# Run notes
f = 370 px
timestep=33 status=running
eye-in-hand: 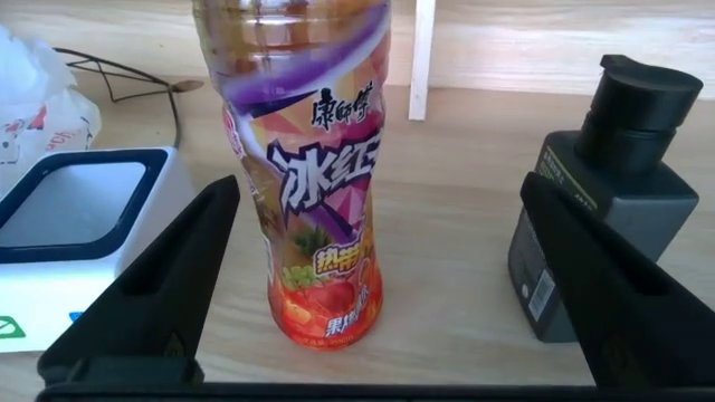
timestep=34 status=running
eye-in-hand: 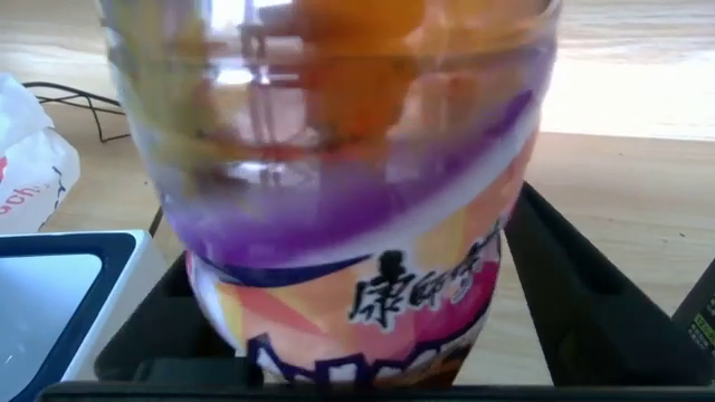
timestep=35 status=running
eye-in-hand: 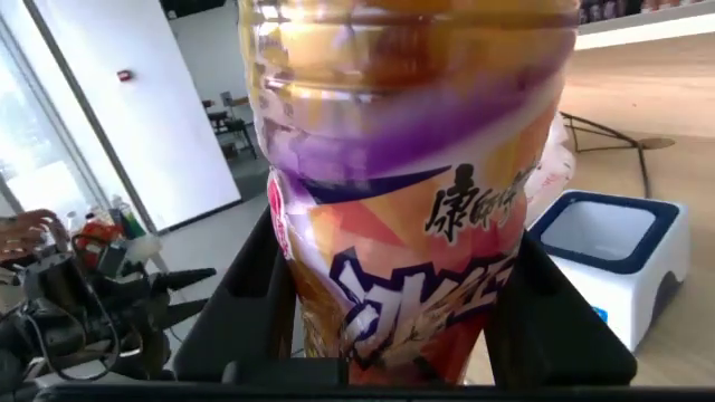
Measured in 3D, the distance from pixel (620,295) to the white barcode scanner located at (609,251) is 3.9 cm.
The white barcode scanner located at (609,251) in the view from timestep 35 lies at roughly 25.8 cm from the camera.
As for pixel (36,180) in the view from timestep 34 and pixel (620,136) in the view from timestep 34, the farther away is pixel (620,136) in the view from timestep 34.
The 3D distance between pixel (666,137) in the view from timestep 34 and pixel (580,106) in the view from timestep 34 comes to 9.1 cm.
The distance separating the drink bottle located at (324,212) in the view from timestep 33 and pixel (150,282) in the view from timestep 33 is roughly 6.6 cm.
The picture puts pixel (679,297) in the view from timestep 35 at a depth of 28.1 cm.
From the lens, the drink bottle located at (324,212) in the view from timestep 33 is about 13.6 cm away.
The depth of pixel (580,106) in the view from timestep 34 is 38.0 cm.
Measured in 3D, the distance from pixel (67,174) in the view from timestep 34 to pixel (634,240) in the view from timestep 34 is 45.0 cm.
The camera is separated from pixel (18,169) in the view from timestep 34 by 27.6 cm.
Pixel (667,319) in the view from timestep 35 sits 26.8 cm from the camera.
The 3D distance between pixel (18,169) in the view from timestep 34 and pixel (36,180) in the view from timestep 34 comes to 1.4 cm.
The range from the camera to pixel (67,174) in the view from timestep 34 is 32.2 cm.
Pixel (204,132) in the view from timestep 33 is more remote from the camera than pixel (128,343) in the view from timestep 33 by 33.0 cm.
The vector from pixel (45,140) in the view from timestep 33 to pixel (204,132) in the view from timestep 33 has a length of 13.5 cm.
